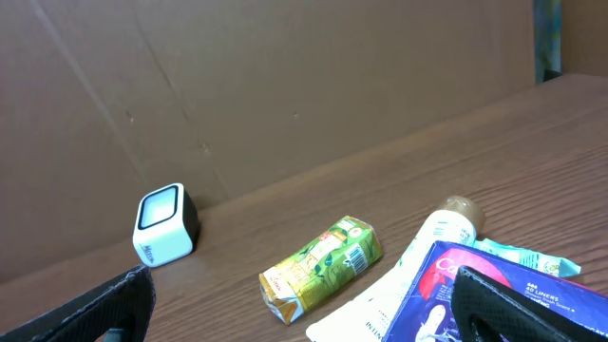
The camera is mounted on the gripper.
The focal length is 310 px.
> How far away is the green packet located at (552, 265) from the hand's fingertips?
roughly 246 millimeters
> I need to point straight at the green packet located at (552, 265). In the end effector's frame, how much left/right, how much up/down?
right: 195 millimeters; down: 95 millimeters
